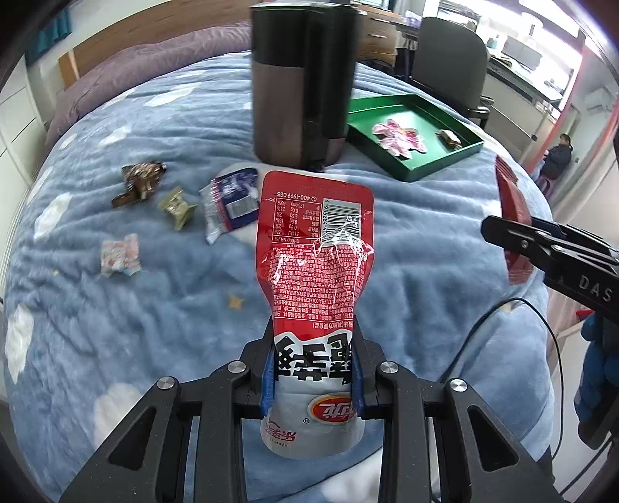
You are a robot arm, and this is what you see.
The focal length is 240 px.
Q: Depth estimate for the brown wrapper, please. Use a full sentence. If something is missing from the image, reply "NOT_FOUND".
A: From the lens, the brown wrapper is about 24.7 centimetres away.
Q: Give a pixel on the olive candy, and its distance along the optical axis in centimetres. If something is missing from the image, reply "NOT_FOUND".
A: (175, 205), 24.5 centimetres
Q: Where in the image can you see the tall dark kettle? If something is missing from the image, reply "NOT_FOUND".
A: (301, 84)
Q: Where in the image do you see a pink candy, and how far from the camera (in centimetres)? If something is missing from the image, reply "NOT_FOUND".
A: (120, 255), 21.4 centimetres
